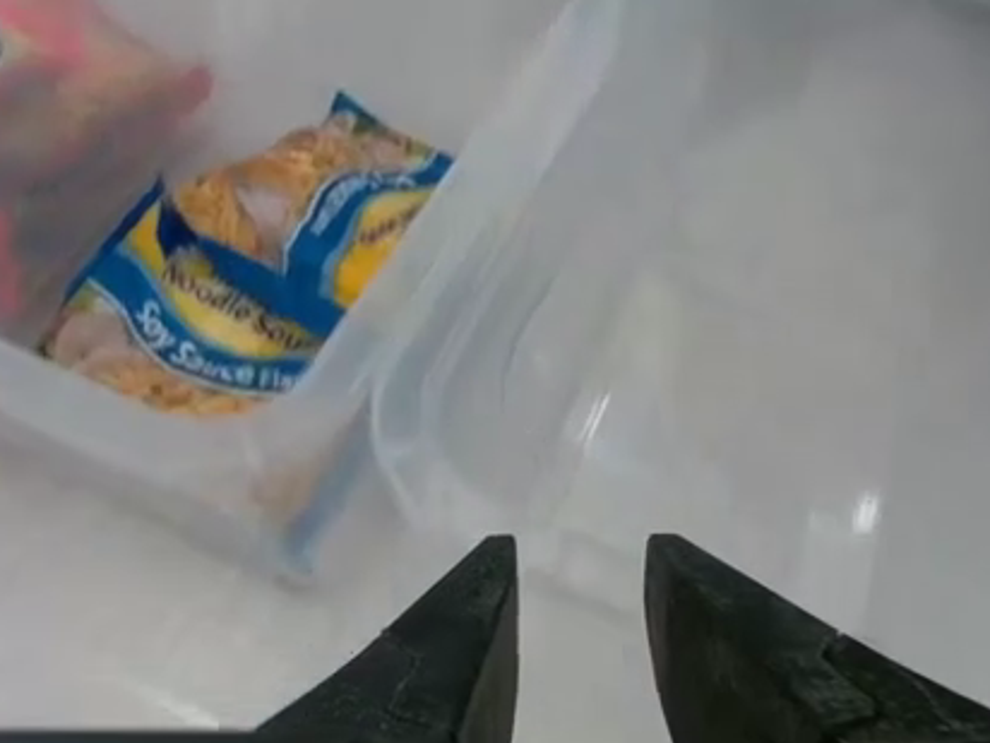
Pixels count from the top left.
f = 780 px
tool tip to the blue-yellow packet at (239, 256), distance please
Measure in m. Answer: About 0.229 m.
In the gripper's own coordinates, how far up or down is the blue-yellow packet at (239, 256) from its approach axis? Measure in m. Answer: Up 0.021 m.
